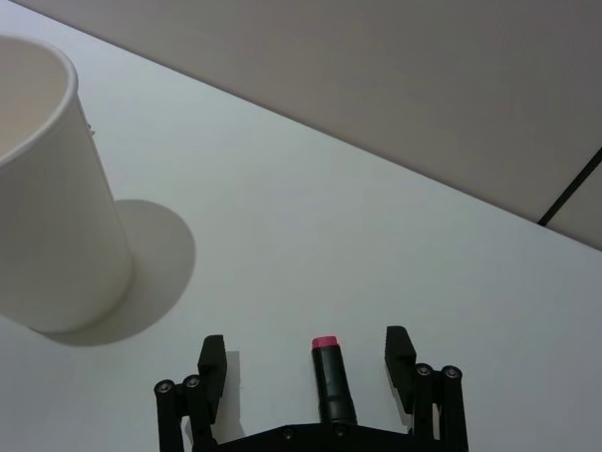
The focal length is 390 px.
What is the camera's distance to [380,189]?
0.911 ft

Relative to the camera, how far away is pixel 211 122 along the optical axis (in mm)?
318

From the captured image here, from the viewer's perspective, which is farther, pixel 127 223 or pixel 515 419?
pixel 127 223

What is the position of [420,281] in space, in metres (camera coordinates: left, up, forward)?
(-0.072, -0.034, 0.239)

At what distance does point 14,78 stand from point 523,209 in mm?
292

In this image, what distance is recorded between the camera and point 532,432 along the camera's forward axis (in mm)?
195

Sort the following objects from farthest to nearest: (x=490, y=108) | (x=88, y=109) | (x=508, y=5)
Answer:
(x=88, y=109) → (x=490, y=108) → (x=508, y=5)

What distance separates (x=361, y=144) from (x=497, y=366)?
6.82 inches

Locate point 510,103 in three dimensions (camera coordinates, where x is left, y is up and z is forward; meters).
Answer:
(-0.116, 0.068, 0.217)

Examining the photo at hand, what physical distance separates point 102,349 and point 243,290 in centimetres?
8.1

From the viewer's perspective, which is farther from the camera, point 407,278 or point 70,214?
point 407,278

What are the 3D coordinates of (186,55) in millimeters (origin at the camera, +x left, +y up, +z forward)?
(98, 146, 334)

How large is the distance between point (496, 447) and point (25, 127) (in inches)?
10.70

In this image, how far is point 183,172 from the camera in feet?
0.939

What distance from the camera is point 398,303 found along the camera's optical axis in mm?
230

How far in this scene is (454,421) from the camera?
0.436 feet

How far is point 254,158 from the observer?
0.295 m

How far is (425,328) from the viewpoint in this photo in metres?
0.222

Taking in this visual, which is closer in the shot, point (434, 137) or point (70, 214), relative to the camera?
point (70, 214)

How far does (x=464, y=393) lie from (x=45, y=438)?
207 millimetres

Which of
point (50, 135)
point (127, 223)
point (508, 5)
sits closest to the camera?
point (50, 135)

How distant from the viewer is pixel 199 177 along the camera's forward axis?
0.284 metres

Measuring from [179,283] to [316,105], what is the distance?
0.163 m
